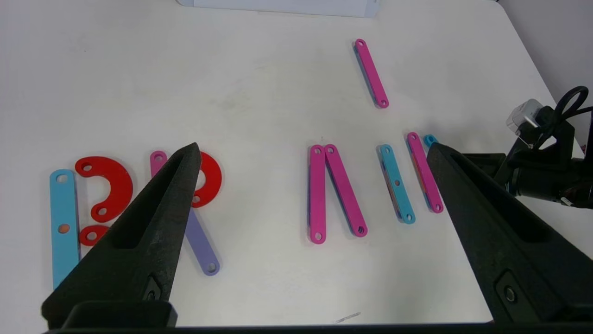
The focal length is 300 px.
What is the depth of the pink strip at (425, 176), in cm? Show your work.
Real size ≈ 12.8 cm
Endpoints: (409, 132), (438, 212)
Size in pixels = sqrt((438 - 409)^2 + (212 - 132)^2) = 85 px
Distance = focal length * real size / size in pixels = 300 * 12.8 / 85 = 45.2 cm
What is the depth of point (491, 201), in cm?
9.1
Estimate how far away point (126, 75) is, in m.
0.363
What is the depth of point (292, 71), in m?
0.446
